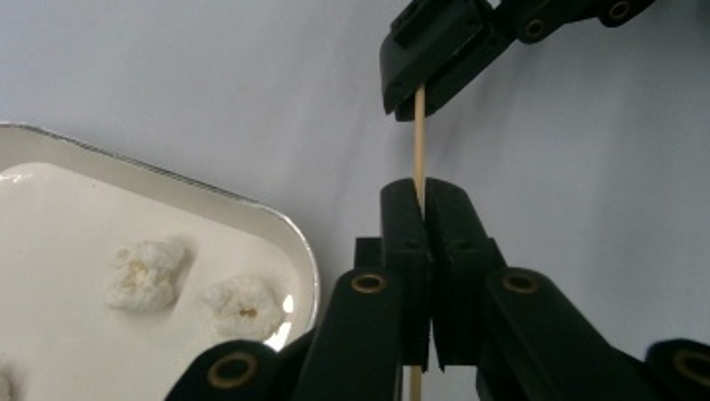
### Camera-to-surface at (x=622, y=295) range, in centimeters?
14.0 centimetres

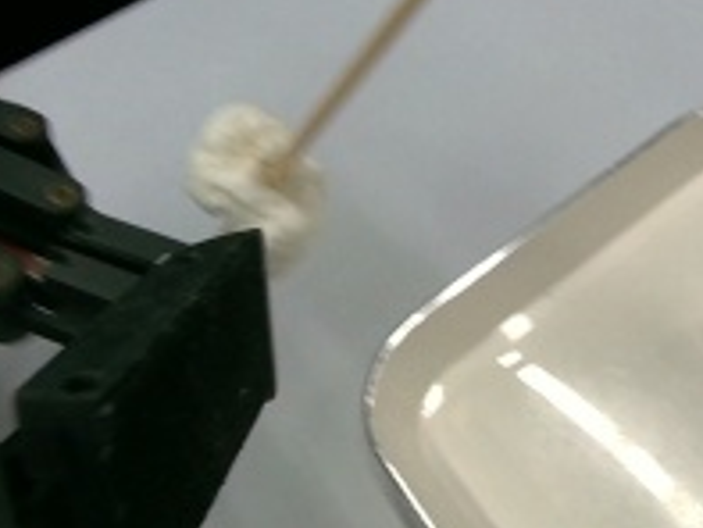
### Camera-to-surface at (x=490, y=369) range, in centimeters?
20.8 centimetres

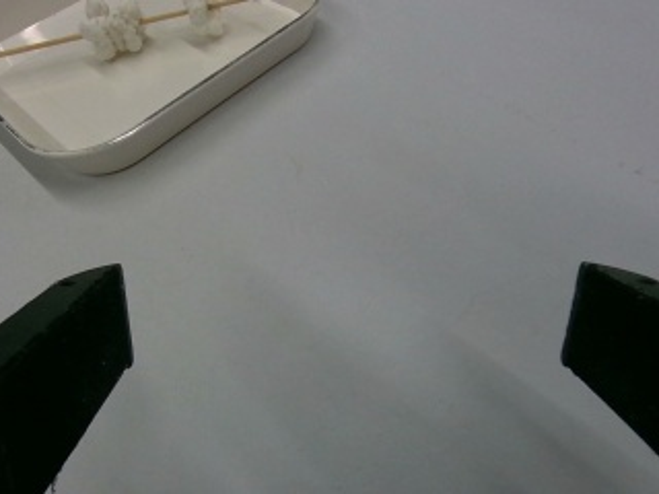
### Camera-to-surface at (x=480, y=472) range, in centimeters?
10.9 centimetres

